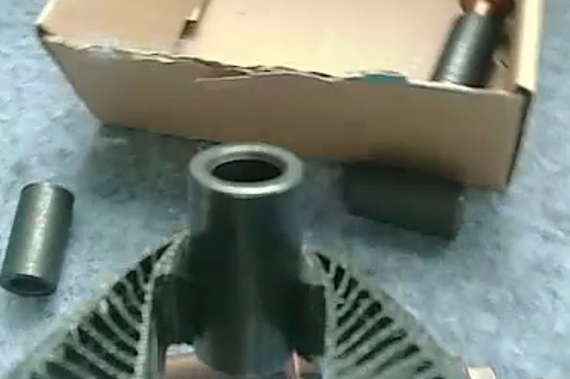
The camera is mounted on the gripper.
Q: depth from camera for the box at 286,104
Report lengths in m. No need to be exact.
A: About 0.22 m.
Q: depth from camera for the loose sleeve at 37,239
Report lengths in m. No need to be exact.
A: About 0.22 m.
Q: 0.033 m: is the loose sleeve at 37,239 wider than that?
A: no
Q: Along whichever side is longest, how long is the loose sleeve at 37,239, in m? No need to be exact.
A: close to 0.04 m
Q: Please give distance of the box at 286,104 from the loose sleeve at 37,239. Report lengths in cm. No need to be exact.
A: Approximately 9 cm.
